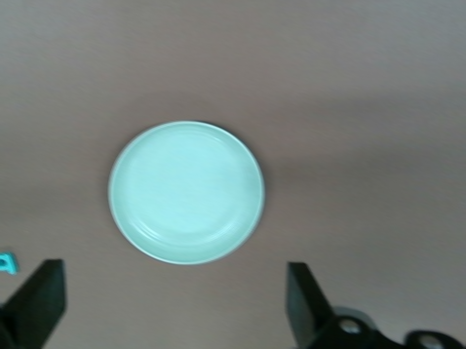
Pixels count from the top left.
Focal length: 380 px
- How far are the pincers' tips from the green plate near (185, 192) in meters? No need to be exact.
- 0.35 m
